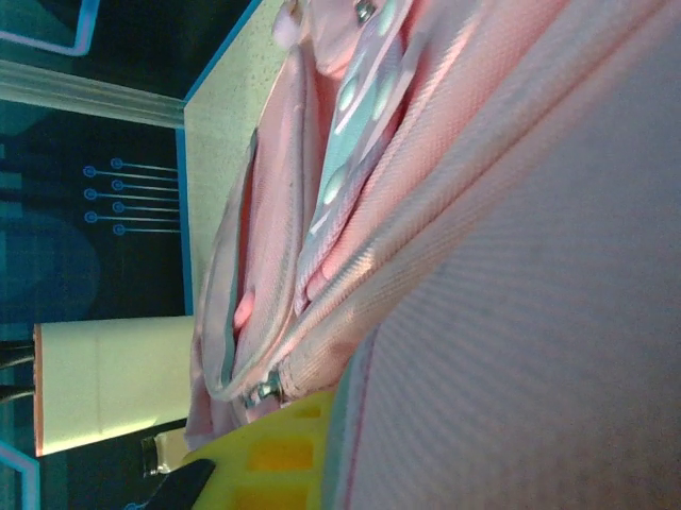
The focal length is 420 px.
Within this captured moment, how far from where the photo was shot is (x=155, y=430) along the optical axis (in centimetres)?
48.9

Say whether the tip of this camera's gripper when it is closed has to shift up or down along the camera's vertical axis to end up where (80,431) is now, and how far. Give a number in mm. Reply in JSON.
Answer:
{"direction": "down", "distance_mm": 139}

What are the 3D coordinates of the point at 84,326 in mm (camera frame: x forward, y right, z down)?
(439, -274, 72)

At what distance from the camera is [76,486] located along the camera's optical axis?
0.583 meters

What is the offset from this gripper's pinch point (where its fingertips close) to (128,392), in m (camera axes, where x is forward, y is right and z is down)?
(0.352, -0.232, 0.109)

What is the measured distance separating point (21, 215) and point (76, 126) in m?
0.160

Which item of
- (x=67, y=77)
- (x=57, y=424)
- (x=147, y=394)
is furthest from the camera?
(x=67, y=77)

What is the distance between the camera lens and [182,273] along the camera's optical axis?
0.711 meters

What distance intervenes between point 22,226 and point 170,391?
348mm

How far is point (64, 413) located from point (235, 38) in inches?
18.25

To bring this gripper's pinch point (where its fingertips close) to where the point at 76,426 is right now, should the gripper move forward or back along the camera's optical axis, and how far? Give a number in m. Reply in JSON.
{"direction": "forward", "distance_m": 0.318}

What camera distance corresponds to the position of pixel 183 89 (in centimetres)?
69.3

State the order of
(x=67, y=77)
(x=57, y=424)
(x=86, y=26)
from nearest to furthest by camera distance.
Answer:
1. (x=57, y=424)
2. (x=86, y=26)
3. (x=67, y=77)

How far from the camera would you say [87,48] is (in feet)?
1.876

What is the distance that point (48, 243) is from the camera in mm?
604

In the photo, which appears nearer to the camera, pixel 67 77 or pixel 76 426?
pixel 76 426

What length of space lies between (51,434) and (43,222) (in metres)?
0.342

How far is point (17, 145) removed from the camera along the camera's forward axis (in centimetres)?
59.7

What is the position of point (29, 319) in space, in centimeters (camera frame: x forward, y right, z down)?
(57.9, -44.0, 8.5)

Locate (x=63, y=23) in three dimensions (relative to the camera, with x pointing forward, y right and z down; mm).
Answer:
(524, -354, -300)

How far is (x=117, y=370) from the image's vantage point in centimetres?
44.2

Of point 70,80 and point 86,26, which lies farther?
point 70,80

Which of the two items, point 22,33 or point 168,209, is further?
point 168,209

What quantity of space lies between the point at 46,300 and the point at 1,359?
205 millimetres

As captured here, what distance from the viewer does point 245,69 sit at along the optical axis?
49.2cm

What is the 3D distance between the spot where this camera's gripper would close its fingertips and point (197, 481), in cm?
4.2

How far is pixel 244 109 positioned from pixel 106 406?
36.2 cm
